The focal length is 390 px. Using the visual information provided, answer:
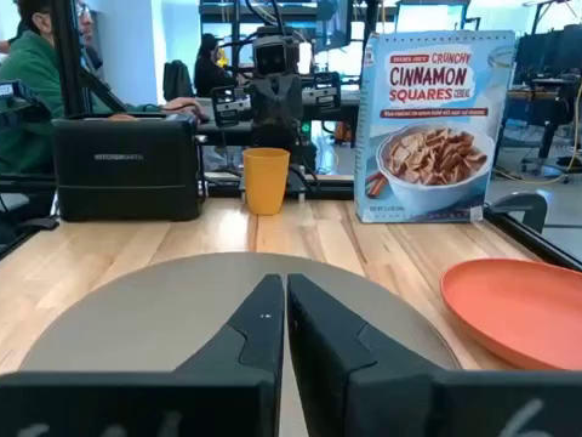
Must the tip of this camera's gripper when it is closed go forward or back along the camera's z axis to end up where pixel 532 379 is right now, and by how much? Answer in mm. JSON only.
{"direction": "back", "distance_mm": 73}

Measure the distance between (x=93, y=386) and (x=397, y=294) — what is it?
0.436m

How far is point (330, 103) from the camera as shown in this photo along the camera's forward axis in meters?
0.595

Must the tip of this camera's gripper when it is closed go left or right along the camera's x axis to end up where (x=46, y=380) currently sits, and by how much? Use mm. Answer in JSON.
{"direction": "left", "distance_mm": 21}

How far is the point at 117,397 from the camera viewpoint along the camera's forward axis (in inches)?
1.31

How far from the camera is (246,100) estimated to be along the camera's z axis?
1.920 feet

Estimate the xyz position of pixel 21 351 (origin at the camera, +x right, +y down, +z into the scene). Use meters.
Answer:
(-0.233, 0.115, 0.313)

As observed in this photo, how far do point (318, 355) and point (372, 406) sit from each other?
24 millimetres

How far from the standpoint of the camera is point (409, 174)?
64.6cm

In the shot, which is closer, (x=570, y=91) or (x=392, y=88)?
(x=392, y=88)

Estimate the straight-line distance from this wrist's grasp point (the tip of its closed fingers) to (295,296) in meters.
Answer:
0.020

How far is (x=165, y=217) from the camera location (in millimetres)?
622

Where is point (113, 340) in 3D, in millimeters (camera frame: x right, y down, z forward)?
(-159, 109, 335)

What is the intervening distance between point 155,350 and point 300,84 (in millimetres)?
405

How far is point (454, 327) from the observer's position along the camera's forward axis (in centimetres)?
39.1

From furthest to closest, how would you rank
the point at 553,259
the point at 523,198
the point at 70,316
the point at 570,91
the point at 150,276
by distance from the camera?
the point at 570,91, the point at 523,198, the point at 553,259, the point at 150,276, the point at 70,316

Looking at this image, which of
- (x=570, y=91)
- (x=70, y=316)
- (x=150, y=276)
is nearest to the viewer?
(x=70, y=316)

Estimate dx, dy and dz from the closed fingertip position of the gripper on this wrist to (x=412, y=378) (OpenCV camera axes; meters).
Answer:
(0.013, -0.003, -0.068)

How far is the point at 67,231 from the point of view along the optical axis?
0.555 metres

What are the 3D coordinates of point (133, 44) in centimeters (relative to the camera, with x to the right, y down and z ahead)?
(-193.4, -214.3, 462.9)

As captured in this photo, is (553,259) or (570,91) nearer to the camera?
(553,259)

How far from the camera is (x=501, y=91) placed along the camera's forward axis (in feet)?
2.026

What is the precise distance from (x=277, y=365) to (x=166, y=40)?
5.363 metres

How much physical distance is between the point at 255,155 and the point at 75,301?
1.291ft

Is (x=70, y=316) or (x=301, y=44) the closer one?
(x=70, y=316)

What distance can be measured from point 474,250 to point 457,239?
3.8 cm

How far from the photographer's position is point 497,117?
631 millimetres
